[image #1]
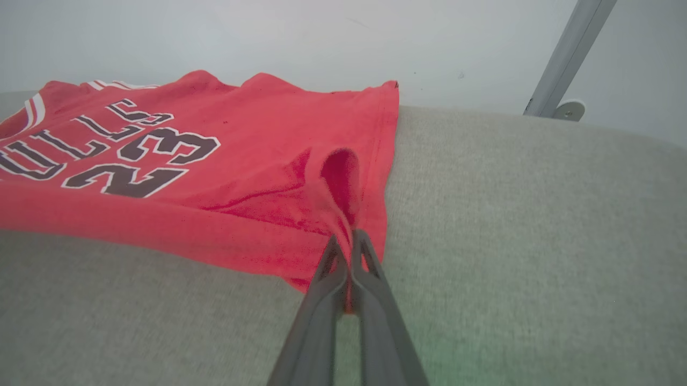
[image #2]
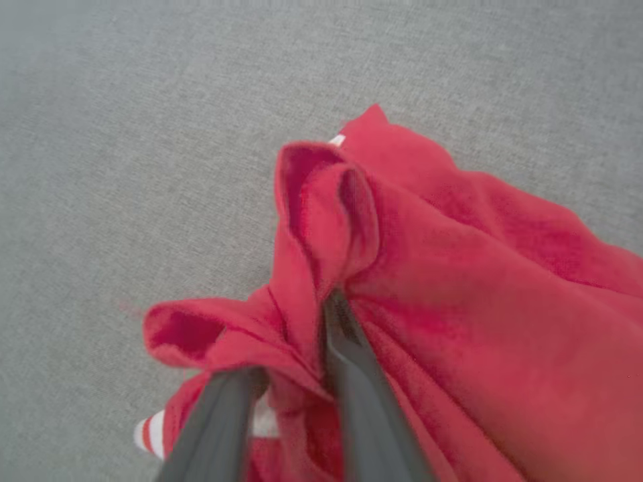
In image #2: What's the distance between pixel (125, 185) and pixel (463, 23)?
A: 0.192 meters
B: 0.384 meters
A
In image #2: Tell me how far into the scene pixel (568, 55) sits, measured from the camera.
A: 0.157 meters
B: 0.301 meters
A
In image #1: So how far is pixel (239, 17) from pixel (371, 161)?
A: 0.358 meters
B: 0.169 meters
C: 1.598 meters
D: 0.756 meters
A
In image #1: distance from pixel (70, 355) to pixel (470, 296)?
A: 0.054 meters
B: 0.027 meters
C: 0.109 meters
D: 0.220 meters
D
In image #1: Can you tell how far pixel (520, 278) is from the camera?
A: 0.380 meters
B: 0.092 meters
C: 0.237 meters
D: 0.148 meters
D
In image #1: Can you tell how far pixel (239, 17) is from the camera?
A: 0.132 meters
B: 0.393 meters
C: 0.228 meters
B
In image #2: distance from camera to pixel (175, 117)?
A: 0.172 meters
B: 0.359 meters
A
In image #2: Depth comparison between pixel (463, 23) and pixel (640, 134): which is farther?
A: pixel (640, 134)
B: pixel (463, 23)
B
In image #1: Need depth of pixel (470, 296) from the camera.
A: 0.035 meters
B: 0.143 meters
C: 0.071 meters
B
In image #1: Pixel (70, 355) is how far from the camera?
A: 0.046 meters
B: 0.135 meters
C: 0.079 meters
B
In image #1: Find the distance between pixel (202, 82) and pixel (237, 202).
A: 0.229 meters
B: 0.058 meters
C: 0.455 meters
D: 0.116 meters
A
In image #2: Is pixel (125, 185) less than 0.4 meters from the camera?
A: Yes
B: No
A
